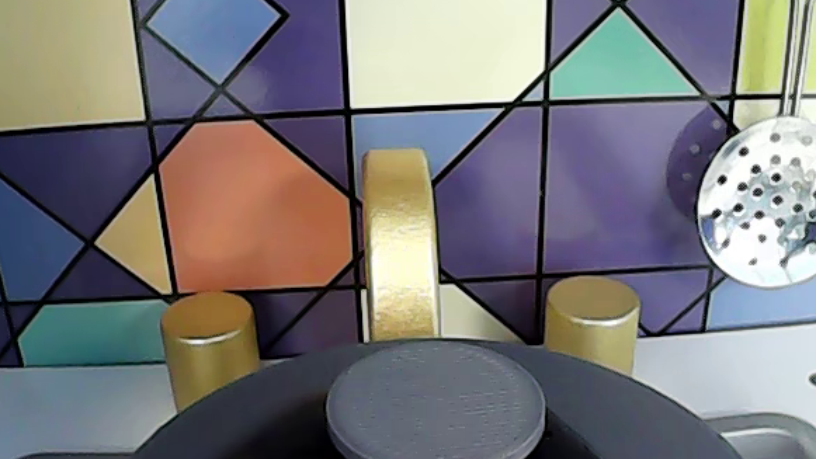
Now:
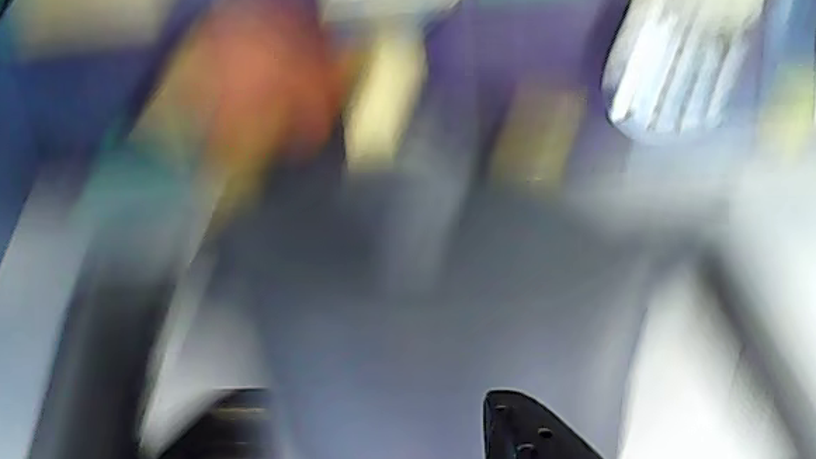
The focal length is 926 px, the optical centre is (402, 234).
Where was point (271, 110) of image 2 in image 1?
[243, 290]
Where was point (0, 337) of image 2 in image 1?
out of view
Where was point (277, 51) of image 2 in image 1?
[253, 217]
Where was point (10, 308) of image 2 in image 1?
out of view
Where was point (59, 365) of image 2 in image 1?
out of view
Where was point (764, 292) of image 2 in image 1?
out of view
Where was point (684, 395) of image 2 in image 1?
out of view
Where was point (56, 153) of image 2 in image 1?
out of view
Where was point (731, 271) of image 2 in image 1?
out of view
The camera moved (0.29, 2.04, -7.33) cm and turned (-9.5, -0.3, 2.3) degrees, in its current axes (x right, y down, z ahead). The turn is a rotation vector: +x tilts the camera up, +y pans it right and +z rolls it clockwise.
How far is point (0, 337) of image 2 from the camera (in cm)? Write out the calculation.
In image 1: out of view, so can't triangulate
Depth by eye ≈ 30.3 cm
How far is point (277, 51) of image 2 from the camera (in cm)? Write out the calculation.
In image 1: (253, 217)
Lens distortion: small
Corrected for the turn = (253, 217) rotated by (9.5, 0.3, -2.3) degrees = (252, 68)
Shift in x = 252 - 277 = -25 px
Pixels from centre = 252 - 402 = -150 px
Depth = (focal length · move right - pixels from centre · move ahead) / shift = (926 · 0.29 - (-150) · (-7.33)) / (-25) = (268.54 - 1099.5) / (-25) = -830.96 / (-25) = 33.2 cm
